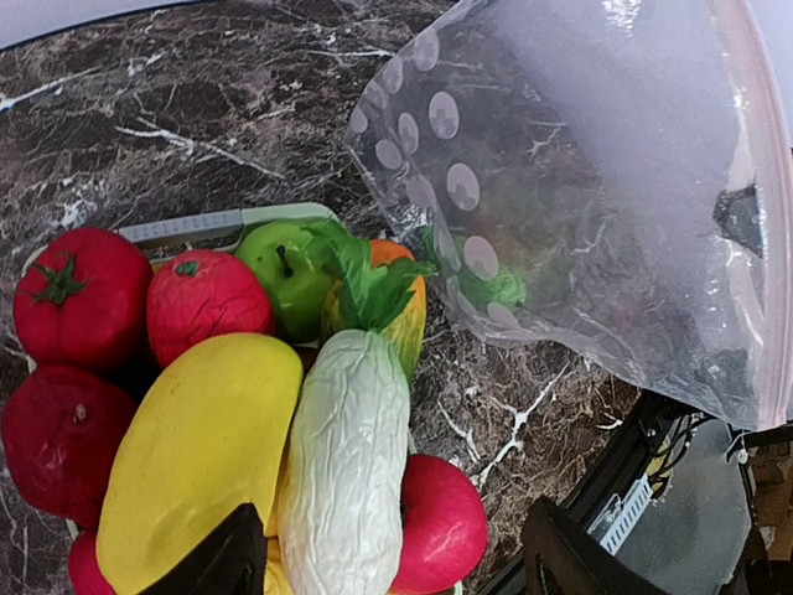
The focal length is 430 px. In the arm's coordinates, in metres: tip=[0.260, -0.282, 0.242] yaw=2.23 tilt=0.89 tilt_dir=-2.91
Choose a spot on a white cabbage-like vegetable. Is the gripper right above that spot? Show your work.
White cabbage-like vegetable: pixel (340, 520)
Where the gripper would land: (317, 500)
Gap right in the picture: about 0.008 m
Gap up in the picture: about -0.008 m
Picture right, in the arm's axes = (cos(yaw), sin(yaw)) = (cos(2.23), sin(2.23)) = (-0.612, 0.790)
Picture up, in the arm's axes = (-sin(yaw), cos(yaw)) = (-0.790, -0.612)
Move = gap right * picture right + gap up * picture up = 0.008 * (-0.612, 0.790) + (-0.008) * (-0.790, -0.612) = (0.001, 0.011) m
New position = tip + move = (0.260, -0.282) + (0.001, 0.011) = (0.261, -0.271) m
Length of the move = sqrt(0.001^2 + 0.011^2) = 0.011 m
Lined up (within 0.02 m)? 0.011 < 0.02, so yes
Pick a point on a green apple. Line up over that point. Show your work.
Green apple: pixel (295, 278)
Where the gripper would land: (317, 500)
Gap right in the picture: about 0.003 m
Gap up in the picture: about 0.117 m
Picture right, in the arm's axes = (cos(yaw), sin(yaw)) = (cos(2.23), sin(2.23)) = (-0.612, 0.790)
Picture up, in the arm's axes = (-sin(yaw), cos(yaw)) = (-0.790, -0.612)
Move = gap right * picture right + gap up * picture up = 0.003 * (-0.612, 0.790) + 0.117 * (-0.790, -0.612) = (-0.094, -0.069) m
New position = tip + move = (0.260, -0.282) + (-0.094, -0.069) = (0.166, -0.351) m
Length of the move = sqrt((-0.094)^2 + (-0.069)^2) = 0.117 m
Lined up already (within 0.02 m)? 0.117 >= 0.02, so no
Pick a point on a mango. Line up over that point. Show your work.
Mango: pixel (202, 445)
Where the gripper would land: (317, 500)
Gap right in the picture: about -0.044 m
Gap up in the picture: about 0.019 m
Picture right, in the arm's axes = (cos(yaw), sin(yaw)) = (cos(2.23), sin(2.23)) = (-0.612, 0.790)
Picture up, in the arm's axes = (-sin(yaw), cos(yaw)) = (-0.790, -0.612)
Move = gap right * picture right + gap up * picture up = -0.044 * (-0.612, 0.790) + 0.019 * (-0.790, -0.612) = (0.012, -0.046) m
New position = tip + move = (0.260, -0.282) + (0.012, -0.046) = (0.272, -0.328) m
Length of the move = sqrt(0.012^2 + (-0.046)^2) = 0.048 m
Lined up already (within 0.02 m)? 0.048 >= 0.02, so no
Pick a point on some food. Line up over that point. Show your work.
Food: pixel (205, 294)
Where the gripper would land: (317, 500)
Gap right in the picture: about -0.048 m
Gap up in the picture: about 0.082 m
Picture right, in the arm's axes = (cos(yaw), sin(yaw)) = (cos(2.23), sin(2.23)) = (-0.612, 0.790)
Picture up, in the arm's axes = (-sin(yaw), cos(yaw)) = (-0.790, -0.612)
Move = gap right * picture right + gap up * picture up = -0.048 * (-0.612, 0.790) + 0.082 * (-0.790, -0.612) = (-0.035, -0.088) m
New position = tip + move = (0.260, -0.282) + (-0.035, -0.088) = (0.225, -0.370) m
Length of the move = sqrt((-0.035)^2 + (-0.088)^2) = 0.095 m
Lined up already (within 0.02 m)? 0.095 >= 0.02, so no
